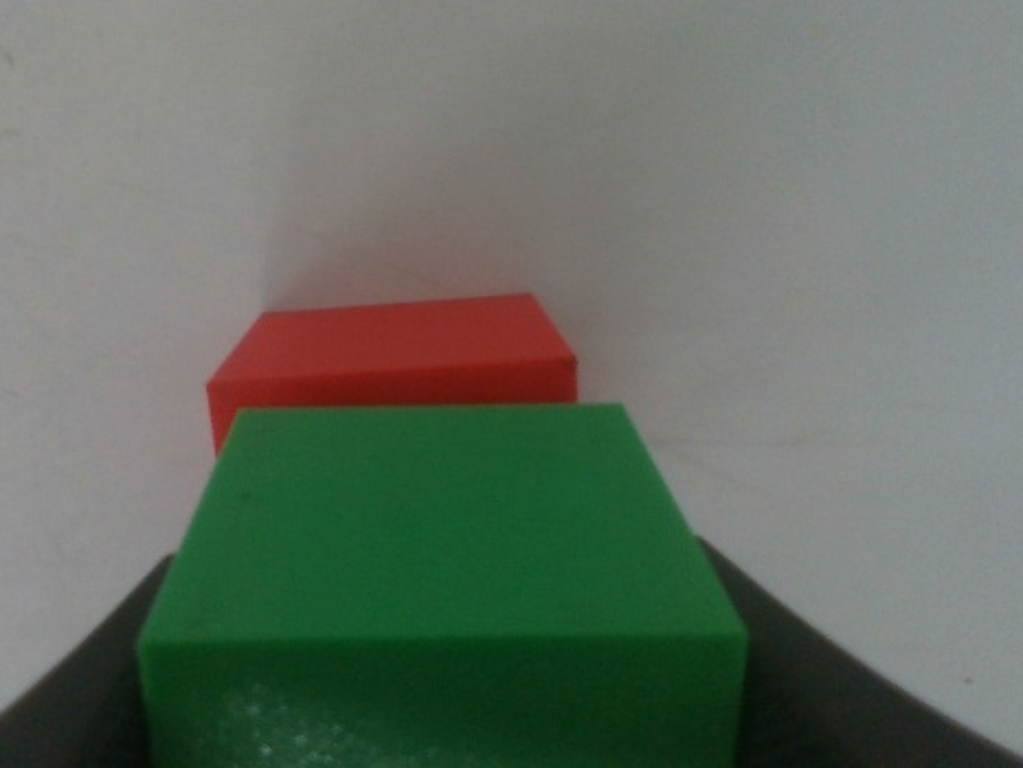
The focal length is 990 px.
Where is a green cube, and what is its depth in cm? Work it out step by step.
Pixel: (442, 569)
Opposite edges: (161, 586), (723, 586)
Apparent span = 723 - 161 = 562 px
Actual span ≈ 5.4 cm
Distance = focal length × actual span / apparent span = 990 × 5.4 / 562 = 9.5 cm
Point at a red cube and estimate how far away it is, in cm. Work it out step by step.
Pixel: (396, 363)
Opposite edges: (207, 387), (561, 337)
Apparent span = √((561 - 207)² + (387 - 337)²) = 358 px
Actual span ≈ 5.5 cm
Distance = focal length × actual span / apparent span = 990 × 5.5 / 358 = 15.2 cm
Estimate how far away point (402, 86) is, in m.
0.173
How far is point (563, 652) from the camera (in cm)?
8.9
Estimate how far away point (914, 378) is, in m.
0.184
